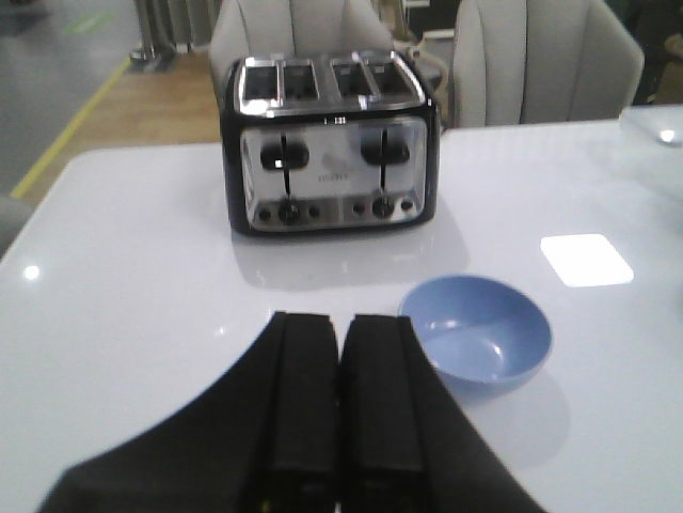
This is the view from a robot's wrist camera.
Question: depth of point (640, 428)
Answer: That's 45 cm.

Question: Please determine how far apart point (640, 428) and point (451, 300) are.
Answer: Around 19 cm.

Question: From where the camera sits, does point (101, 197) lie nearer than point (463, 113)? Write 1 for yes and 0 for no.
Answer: 1

